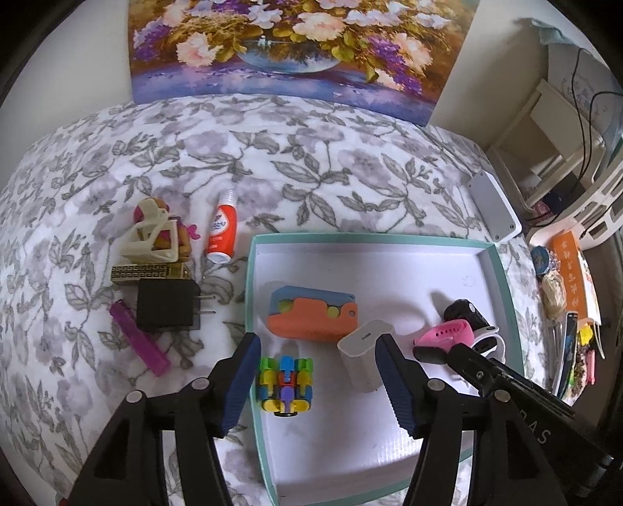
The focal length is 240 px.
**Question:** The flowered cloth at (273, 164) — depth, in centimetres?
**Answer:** 26.0cm.

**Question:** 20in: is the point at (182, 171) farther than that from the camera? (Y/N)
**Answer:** N.

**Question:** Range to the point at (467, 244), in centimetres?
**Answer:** 24.2cm.

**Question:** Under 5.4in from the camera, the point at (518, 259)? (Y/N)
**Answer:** N.

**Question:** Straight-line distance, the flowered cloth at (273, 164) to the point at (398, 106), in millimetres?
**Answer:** 280mm.

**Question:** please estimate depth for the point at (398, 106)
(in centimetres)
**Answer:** 34.1cm.

